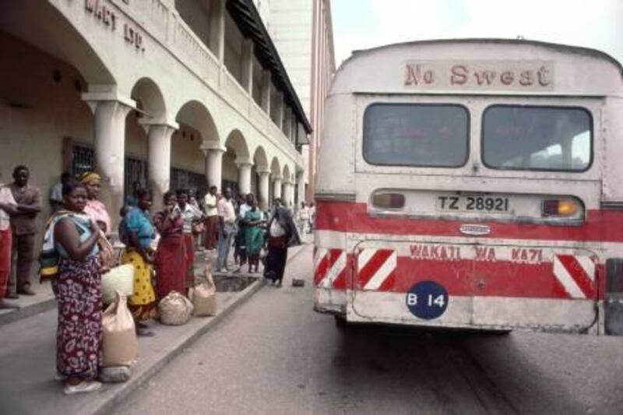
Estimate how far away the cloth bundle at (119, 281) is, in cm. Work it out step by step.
Edge pixels: (132, 264), (104, 302)
Actual size ~ 41.5 cm
Apparent size = sqrt((132 - 104)**2 + (302 - 264)**2) = 47 px
Focal length ~ 560 px
Depth = focal length * actual size / apparent size = 560 * 41.5 / 47 = 494.5 cm
